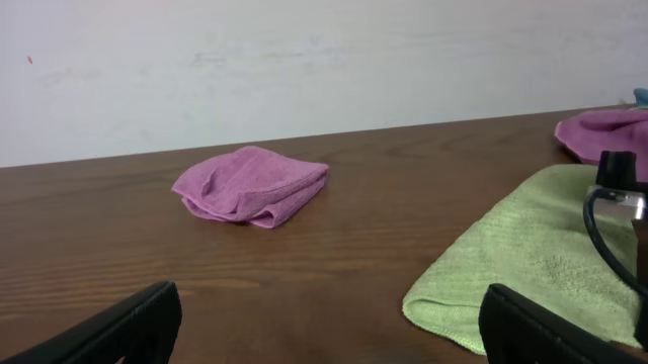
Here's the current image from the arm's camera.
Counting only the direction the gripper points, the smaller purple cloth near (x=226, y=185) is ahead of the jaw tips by 32.4 cm.
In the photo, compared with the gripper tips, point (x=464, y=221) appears higher.
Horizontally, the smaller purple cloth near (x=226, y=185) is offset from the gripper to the left.
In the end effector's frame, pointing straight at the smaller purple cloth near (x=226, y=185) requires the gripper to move down.
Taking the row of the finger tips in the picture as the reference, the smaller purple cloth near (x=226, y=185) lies above it.
